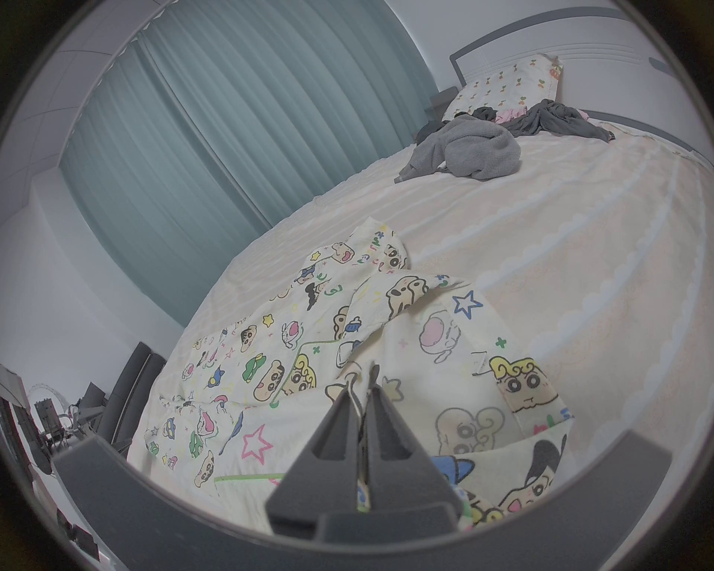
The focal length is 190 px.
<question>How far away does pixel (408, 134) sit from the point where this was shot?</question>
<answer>~124.4 centimeters</answer>
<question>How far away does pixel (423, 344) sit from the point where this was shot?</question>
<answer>~14.6 centimeters</answer>
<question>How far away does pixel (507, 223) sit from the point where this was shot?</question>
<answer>~18.7 centimeters</answer>
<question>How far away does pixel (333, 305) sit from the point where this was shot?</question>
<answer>~21.6 centimeters</answer>
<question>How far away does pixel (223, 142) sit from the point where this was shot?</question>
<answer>~98.3 centimeters</answer>
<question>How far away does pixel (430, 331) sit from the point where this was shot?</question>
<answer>~15.2 centimeters</answer>
